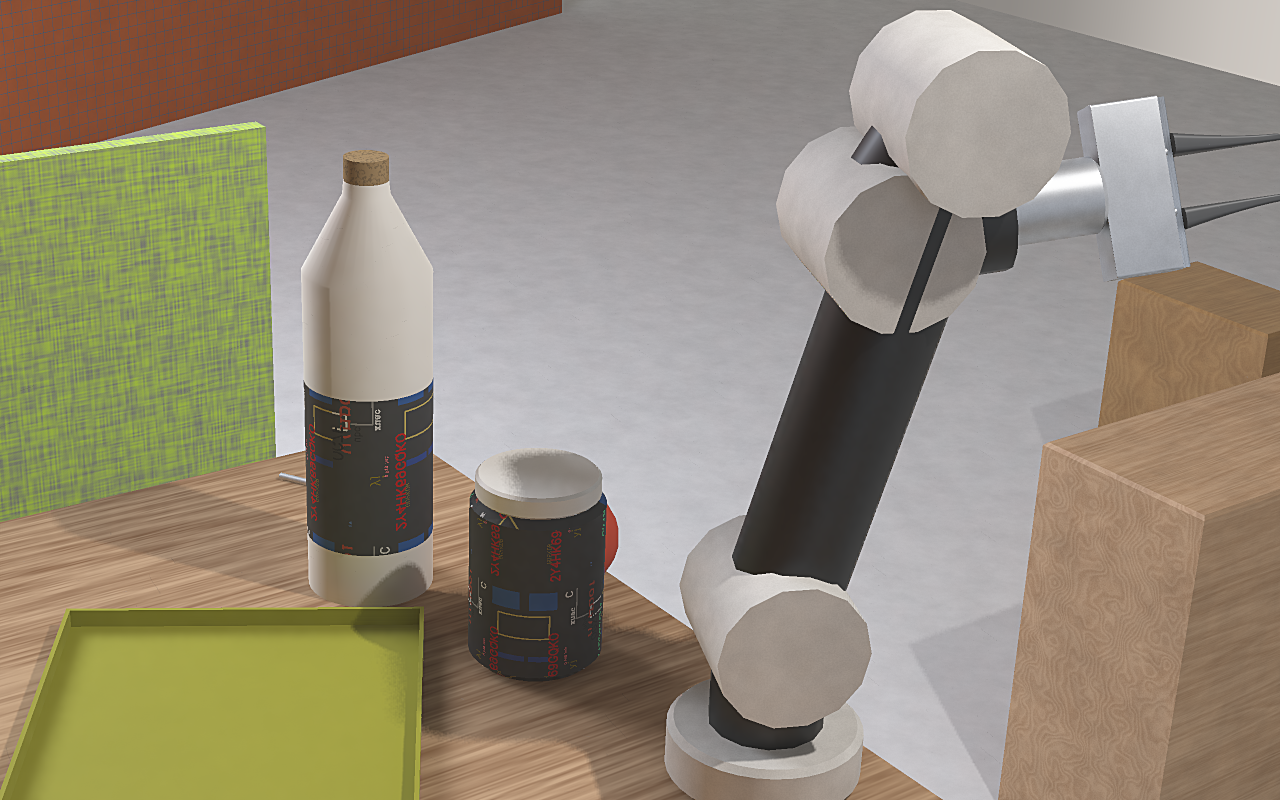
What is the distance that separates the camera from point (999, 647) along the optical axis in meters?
2.787

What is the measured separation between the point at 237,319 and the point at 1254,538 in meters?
1.080

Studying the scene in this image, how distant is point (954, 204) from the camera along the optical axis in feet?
3.518

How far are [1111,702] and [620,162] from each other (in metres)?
2.892

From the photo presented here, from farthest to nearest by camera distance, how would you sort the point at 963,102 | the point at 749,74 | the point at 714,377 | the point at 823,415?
the point at 749,74 → the point at 714,377 → the point at 823,415 → the point at 963,102

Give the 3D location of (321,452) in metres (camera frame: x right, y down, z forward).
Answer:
(-0.216, 0.036, 1.380)

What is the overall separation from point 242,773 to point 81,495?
68.5 cm

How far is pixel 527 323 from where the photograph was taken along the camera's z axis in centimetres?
387.9

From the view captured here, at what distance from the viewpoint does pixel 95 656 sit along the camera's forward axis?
4.370 feet

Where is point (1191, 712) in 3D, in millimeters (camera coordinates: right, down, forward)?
(594, 336, 2193)

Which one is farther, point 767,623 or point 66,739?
point 66,739

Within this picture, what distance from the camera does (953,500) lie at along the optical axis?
10.565ft

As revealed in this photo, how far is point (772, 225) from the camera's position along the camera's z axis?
14.802 feet

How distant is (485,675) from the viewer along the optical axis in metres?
1.335

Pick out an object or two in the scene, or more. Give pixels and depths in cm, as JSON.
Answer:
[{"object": "jar", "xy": [536, 564], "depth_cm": 129.1}]

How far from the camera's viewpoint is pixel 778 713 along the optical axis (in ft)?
3.851

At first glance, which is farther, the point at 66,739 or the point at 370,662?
the point at 370,662

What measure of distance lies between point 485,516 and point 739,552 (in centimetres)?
19.3
